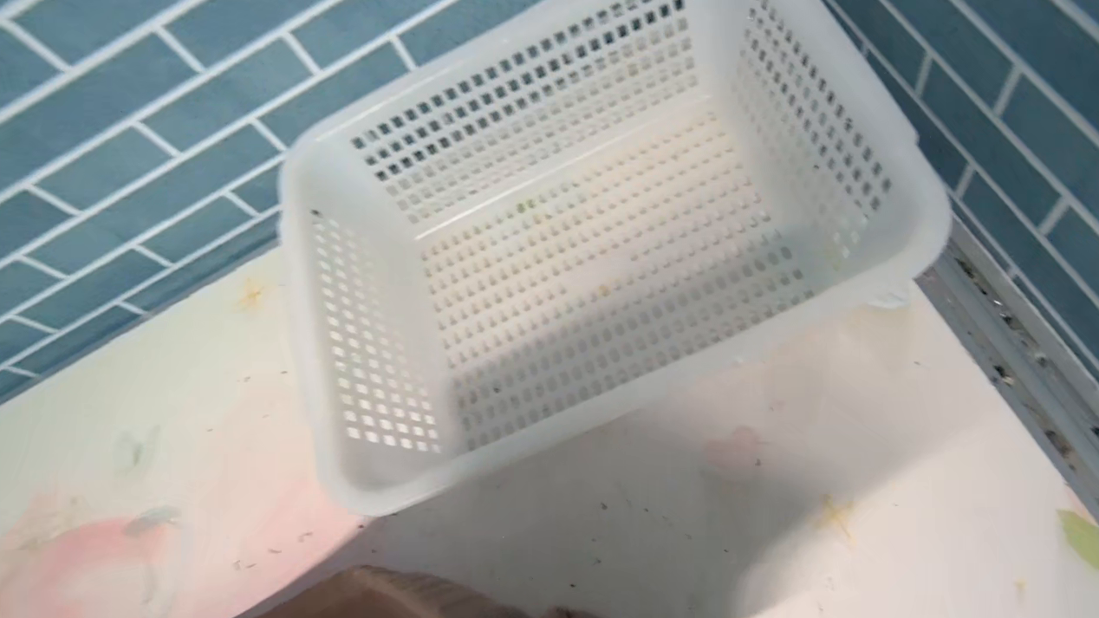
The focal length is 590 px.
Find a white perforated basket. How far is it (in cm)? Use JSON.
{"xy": [649, 180], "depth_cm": 45.5}
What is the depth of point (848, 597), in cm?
33.2
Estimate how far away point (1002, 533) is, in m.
0.33
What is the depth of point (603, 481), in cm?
38.7
